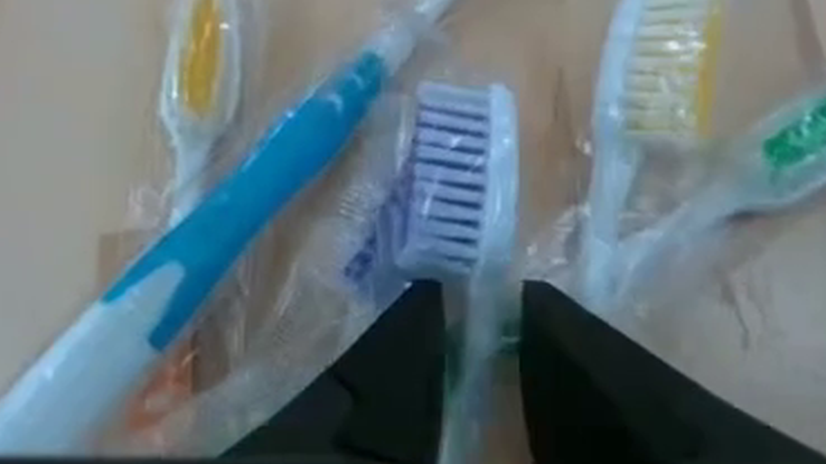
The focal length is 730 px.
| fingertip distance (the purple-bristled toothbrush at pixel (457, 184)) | 2 centimeters |
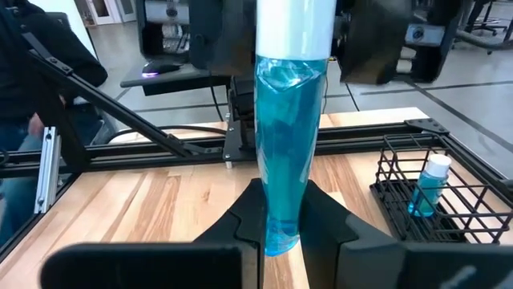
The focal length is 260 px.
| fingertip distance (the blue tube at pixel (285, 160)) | 3 centimeters |
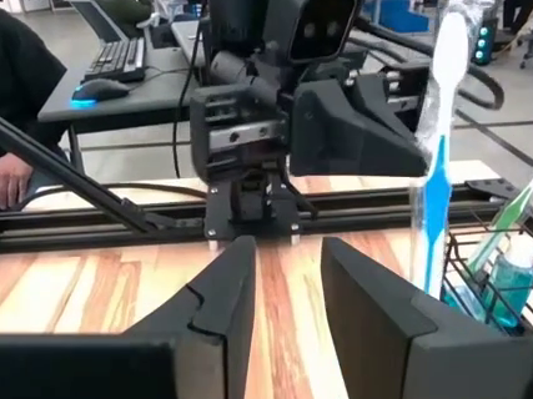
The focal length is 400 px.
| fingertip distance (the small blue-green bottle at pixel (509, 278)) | 33 centimeters |
